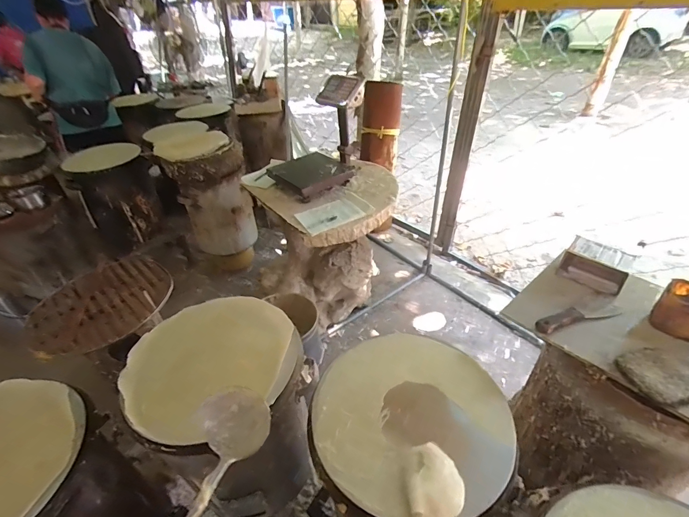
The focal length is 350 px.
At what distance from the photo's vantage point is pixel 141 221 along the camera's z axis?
89.71 inches

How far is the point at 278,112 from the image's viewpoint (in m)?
2.533

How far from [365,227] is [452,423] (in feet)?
3.022

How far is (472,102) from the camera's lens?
2.073 meters

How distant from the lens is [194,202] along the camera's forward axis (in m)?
1.916

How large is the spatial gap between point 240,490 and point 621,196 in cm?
248.7

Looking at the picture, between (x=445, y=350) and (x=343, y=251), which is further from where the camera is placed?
(x=343, y=251)

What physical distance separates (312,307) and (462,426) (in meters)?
0.859

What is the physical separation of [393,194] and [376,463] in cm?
127.0

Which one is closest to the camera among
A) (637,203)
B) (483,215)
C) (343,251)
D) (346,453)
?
(346,453)

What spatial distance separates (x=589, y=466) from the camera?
0.784m

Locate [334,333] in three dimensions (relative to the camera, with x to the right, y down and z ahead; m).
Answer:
(-0.058, 0.419, 1.952)

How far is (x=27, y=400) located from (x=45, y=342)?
0.251 meters

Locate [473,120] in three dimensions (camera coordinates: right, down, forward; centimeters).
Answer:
(78.5, -84.2, 213.2)

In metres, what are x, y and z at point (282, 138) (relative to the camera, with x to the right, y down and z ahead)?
(-0.469, -0.913, 2.670)

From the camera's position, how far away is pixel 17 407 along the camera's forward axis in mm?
757

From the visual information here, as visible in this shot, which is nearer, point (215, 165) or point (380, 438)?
point (380, 438)

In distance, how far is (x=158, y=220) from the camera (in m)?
2.424

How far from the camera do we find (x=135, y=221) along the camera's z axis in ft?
7.432

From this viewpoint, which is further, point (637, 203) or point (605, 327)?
point (637, 203)

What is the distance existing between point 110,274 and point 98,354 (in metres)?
0.326

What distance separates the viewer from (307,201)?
165.3 cm

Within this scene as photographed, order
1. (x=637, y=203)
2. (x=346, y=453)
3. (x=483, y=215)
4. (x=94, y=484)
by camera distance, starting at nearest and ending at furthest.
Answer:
(x=346, y=453) → (x=94, y=484) → (x=637, y=203) → (x=483, y=215)
